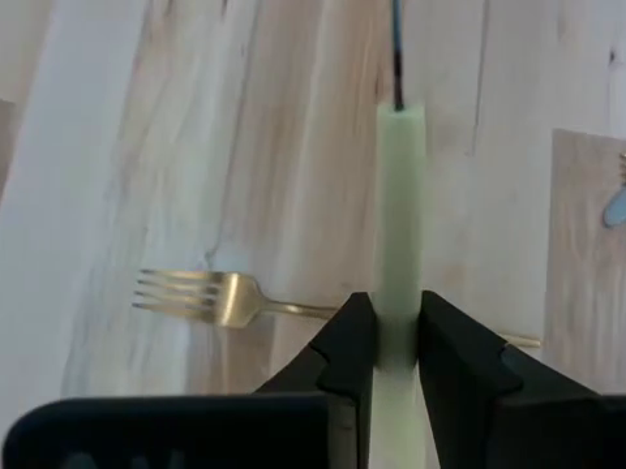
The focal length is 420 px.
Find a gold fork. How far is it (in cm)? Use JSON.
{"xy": [219, 298], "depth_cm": 19.5}
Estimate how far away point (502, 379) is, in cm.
6.3
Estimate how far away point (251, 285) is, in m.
0.197
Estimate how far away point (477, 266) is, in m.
0.210
